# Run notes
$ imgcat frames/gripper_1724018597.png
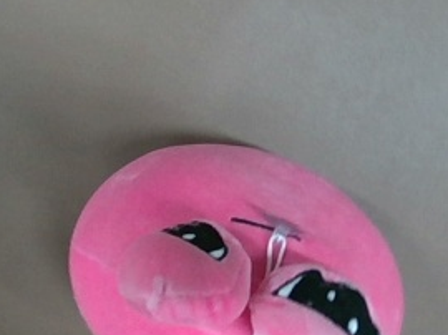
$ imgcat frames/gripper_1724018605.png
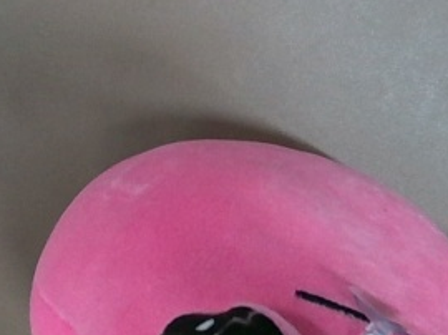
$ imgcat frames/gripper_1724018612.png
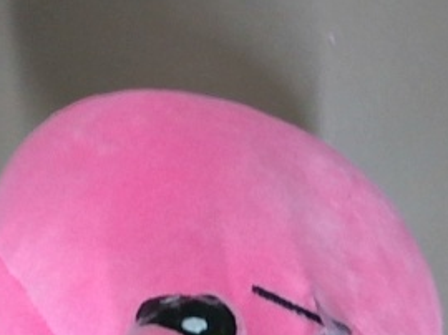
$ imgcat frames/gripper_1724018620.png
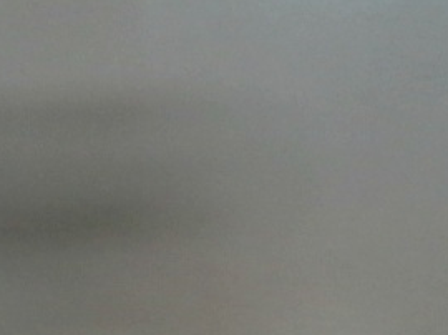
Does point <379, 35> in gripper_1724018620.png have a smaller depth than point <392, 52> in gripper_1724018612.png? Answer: No
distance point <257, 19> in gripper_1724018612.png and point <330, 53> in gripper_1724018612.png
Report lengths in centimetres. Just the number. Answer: 5.2
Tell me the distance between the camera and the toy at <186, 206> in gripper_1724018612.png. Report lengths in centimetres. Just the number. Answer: 19.4
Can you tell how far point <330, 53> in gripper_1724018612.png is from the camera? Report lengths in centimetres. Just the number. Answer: 41.1
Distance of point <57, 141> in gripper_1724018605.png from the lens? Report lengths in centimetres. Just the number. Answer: 29.0
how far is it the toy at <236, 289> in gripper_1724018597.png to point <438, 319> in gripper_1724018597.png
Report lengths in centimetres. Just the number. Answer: 23.3
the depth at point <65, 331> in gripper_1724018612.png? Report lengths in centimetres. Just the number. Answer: 18.3
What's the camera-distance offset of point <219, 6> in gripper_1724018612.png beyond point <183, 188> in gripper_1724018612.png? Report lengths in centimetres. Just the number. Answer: 20.2
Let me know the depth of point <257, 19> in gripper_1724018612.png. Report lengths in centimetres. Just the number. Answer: 40.5
